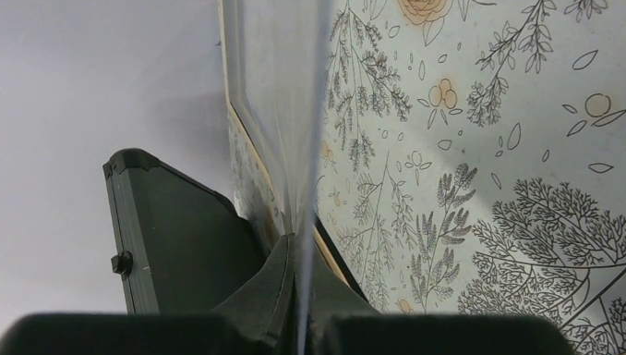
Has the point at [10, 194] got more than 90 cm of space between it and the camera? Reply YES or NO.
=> NO
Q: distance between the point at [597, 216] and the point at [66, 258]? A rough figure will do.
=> 75 cm
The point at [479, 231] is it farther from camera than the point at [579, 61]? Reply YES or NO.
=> YES
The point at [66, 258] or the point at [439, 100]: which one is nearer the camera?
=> the point at [439, 100]
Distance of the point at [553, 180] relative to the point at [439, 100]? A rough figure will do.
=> 6 cm
